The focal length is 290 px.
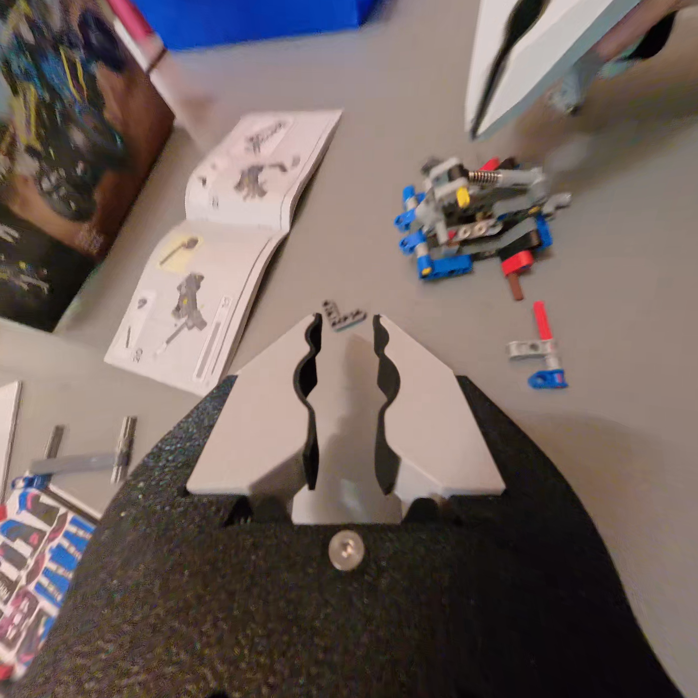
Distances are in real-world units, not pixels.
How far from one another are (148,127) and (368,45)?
232 mm

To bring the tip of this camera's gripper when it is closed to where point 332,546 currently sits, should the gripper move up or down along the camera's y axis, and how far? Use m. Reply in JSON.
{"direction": "down", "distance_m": 0.049}

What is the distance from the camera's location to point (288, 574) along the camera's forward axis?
0.05 meters

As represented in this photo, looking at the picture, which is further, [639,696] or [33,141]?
[33,141]

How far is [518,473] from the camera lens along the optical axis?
6.7cm

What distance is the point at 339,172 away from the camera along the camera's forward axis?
23.6 centimetres

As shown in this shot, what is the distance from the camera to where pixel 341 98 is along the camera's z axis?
10.66 inches

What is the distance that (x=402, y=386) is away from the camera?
0.298 feet

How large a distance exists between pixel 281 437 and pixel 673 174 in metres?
0.26

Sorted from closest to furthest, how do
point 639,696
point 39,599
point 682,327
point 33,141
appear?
point 639,696 < point 682,327 < point 39,599 < point 33,141

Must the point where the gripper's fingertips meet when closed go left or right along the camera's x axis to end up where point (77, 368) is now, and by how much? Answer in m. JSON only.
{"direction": "left", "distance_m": 0.204}

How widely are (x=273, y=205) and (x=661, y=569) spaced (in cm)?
28.8

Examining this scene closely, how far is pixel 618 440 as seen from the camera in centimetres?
13.4

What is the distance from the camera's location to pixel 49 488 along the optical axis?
0.618 ft

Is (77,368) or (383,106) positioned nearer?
(77,368)

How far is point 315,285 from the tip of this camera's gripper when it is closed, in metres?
0.06

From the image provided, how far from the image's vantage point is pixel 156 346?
8.17 inches

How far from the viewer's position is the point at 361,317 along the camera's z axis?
0.18 metres

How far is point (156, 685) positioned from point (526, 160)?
27.8 cm

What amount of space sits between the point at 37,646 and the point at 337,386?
210 mm

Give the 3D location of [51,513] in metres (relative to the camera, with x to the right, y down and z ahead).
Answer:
(-0.184, 0.102, 0.182)

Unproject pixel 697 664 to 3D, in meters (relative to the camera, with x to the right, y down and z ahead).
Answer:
(0.125, 0.113, 0.105)

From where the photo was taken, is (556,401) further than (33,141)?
No

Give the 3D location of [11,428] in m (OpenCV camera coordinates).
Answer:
(-0.243, 0.057, 0.211)

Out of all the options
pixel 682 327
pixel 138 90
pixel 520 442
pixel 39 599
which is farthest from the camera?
pixel 138 90

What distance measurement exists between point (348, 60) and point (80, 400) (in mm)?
383

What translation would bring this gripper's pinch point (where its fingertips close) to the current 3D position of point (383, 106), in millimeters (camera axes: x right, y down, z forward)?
(30, -196, 101)
